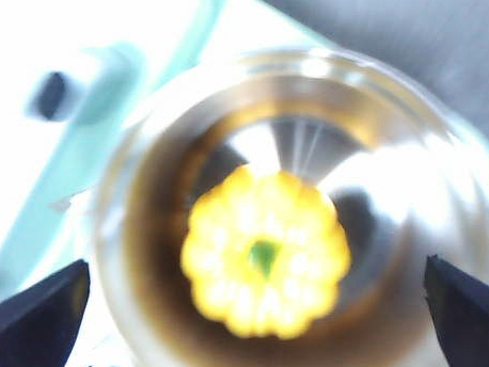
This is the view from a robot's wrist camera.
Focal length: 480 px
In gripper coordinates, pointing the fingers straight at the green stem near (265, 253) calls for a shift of 3 millimeters right and 49 millimeters down.
